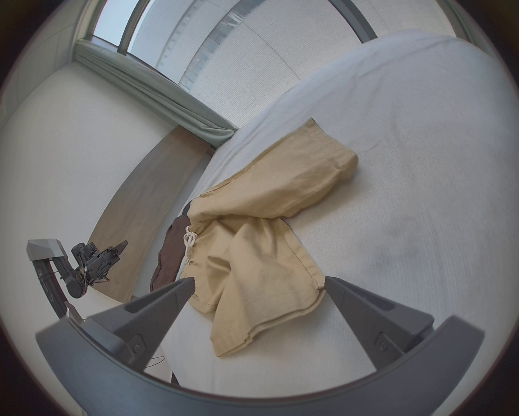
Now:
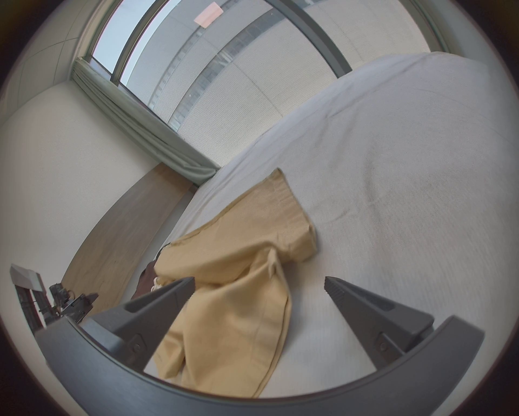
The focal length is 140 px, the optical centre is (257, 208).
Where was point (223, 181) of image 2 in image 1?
[247, 137]
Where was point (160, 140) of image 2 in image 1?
[176, 104]
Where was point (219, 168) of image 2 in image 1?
[237, 129]
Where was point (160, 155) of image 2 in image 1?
[177, 118]
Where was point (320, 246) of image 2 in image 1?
[360, 168]
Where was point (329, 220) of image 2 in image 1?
[365, 149]
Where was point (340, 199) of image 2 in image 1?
[372, 136]
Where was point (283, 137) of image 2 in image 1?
[309, 95]
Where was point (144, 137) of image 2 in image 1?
[159, 102]
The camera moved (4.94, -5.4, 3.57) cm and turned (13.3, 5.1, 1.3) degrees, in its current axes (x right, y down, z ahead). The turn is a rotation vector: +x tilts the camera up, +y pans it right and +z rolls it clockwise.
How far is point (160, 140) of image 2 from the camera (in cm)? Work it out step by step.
Same point in image 1: (176, 104)
Lens distortion: too large to triangulate
Depth ≈ 100.5 cm
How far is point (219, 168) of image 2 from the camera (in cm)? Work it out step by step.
Same point in image 1: (237, 129)
Lens distortion: too large to triangulate
Depth ≈ 124.2 cm
